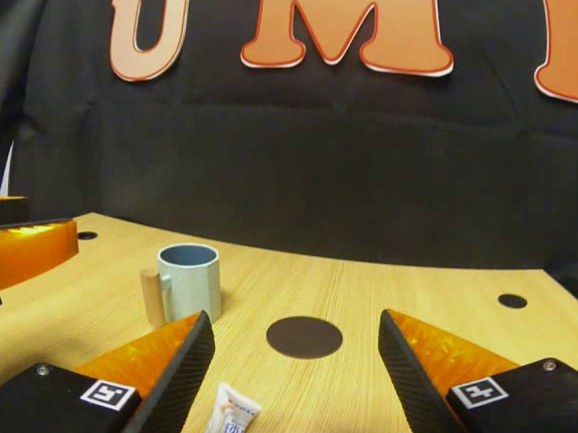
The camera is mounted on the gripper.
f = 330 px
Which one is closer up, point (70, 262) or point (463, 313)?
point (463, 313)

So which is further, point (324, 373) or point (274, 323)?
point (274, 323)

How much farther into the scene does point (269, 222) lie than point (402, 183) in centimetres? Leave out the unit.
10.4

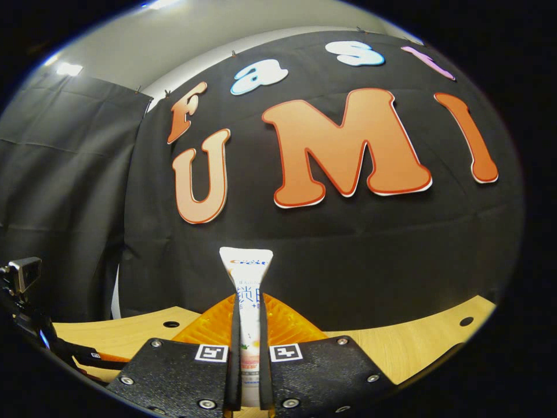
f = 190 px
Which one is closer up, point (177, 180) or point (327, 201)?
point (327, 201)

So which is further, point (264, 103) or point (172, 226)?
point (172, 226)

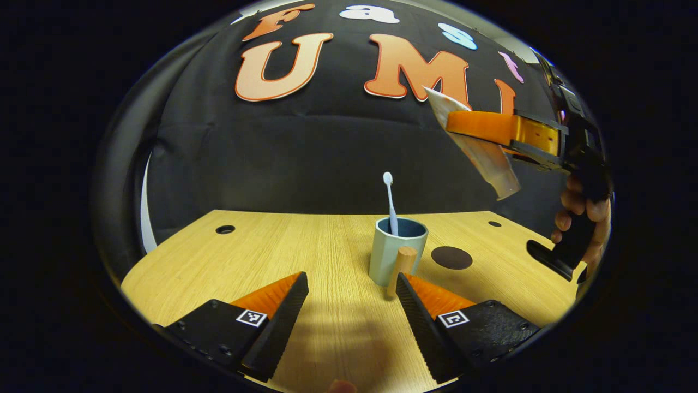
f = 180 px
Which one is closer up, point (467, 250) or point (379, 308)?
point (379, 308)

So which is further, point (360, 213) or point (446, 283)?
point (360, 213)

